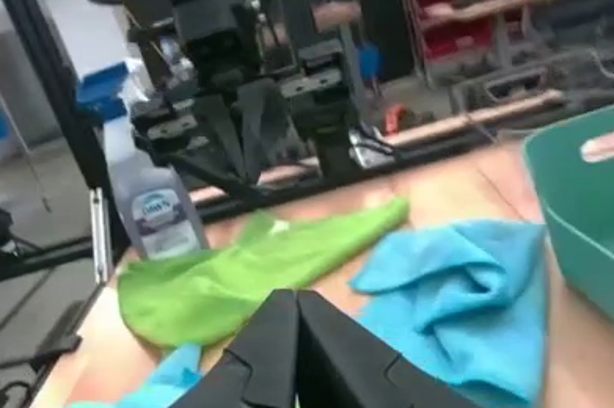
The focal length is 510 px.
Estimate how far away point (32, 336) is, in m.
2.699
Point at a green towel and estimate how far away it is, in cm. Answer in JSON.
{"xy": [190, 295], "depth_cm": 51.3}
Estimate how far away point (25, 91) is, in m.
4.741
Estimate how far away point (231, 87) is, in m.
0.404
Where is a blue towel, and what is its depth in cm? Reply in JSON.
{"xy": [456, 278], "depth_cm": 40.7}
